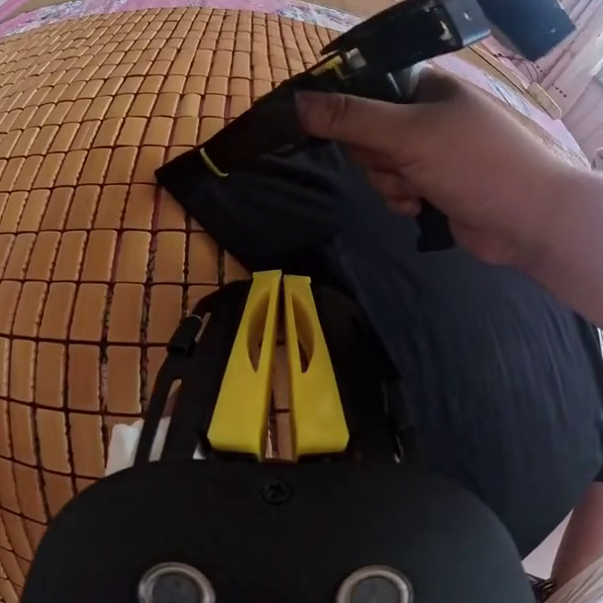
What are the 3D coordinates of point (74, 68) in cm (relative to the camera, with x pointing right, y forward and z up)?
(-29.6, 20.0, 29.5)

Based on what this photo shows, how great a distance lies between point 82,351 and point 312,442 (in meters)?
0.165

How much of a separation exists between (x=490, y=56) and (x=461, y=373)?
147.4 centimetres

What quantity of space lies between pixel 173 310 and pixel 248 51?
36.7 cm

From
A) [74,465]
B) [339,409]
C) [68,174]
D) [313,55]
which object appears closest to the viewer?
[339,409]

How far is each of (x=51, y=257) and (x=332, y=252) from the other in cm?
21.8

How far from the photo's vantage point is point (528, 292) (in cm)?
28.3

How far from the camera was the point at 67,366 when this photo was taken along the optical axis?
14.0 cm

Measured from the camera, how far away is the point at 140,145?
0.197m

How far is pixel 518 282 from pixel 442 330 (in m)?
0.159

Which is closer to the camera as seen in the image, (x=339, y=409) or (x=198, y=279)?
(x=339, y=409)

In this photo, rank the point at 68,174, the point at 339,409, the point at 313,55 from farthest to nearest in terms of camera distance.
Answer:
1. the point at 313,55
2. the point at 68,174
3. the point at 339,409

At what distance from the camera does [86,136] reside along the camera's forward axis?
184mm

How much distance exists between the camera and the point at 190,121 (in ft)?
0.715

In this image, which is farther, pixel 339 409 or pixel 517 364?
pixel 517 364

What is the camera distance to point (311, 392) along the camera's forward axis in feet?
0.246

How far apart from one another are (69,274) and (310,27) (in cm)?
58.1

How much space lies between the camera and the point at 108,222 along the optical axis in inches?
6.79

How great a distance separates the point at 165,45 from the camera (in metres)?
0.250

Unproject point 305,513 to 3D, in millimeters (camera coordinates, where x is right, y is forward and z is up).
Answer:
(1, 46, -41)

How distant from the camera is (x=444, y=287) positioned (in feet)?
0.788

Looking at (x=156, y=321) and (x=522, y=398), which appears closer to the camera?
(x=156, y=321)

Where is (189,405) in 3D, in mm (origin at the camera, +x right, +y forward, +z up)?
(-29, 68, -28)
